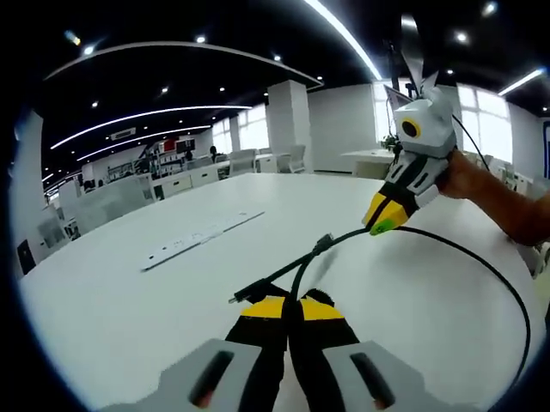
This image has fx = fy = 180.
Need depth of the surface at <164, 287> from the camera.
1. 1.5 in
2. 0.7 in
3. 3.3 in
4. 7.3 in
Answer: 4
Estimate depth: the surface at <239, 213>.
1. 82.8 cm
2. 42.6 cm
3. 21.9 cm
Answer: 2
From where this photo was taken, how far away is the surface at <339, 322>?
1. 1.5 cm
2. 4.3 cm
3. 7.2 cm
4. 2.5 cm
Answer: 3
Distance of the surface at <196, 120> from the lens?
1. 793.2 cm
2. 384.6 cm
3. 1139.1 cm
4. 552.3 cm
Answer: 4
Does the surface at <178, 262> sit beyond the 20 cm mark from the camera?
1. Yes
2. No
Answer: 1
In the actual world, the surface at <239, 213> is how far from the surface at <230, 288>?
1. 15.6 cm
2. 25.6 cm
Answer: 2
